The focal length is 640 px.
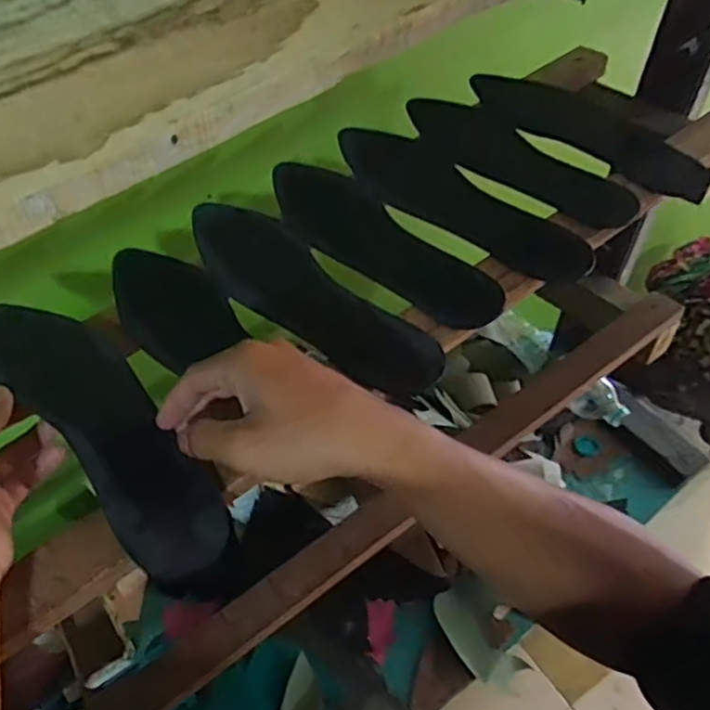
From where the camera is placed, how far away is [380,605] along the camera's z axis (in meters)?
0.784

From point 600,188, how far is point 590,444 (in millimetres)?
477

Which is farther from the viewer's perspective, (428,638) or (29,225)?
(428,638)

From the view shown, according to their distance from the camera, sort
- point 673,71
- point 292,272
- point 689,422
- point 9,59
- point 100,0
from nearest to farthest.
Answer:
point 9,59 < point 100,0 < point 292,272 < point 673,71 < point 689,422

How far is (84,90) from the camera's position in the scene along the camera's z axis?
230mm

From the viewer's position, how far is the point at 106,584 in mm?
341

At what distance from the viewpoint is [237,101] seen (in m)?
0.232

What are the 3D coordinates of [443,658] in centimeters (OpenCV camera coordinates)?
(10.1, 35.7, 75.9)

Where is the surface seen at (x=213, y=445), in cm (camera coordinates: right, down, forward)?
(-7.1, 4.5, 31.2)

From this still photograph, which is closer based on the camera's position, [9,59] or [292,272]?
[9,59]

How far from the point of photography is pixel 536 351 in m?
0.975

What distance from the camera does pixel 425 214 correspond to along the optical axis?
542 mm

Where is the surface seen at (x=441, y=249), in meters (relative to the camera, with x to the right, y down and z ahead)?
(0.065, -0.081, 0.505)

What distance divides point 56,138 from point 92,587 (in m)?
0.243

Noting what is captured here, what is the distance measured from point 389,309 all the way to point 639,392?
1.158 m

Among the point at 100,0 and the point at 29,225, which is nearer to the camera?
the point at 29,225

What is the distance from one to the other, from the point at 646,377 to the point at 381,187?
3.534ft

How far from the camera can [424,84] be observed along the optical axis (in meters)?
0.757

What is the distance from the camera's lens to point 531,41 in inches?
27.92

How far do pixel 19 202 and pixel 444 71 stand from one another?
64.7 centimetres

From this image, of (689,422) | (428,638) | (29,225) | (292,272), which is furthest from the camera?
(689,422)

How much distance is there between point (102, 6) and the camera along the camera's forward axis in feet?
0.892

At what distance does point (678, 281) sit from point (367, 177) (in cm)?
109.8
